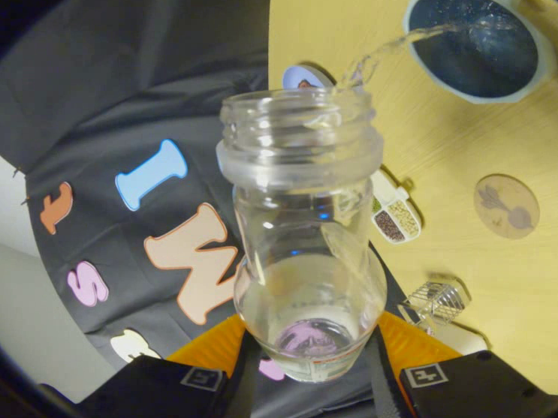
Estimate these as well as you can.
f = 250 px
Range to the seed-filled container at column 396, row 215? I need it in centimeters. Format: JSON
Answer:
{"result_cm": 37.1}
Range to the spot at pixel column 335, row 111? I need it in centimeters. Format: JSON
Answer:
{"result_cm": 5.7}
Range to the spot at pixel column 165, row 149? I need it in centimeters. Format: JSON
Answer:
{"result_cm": 75.9}
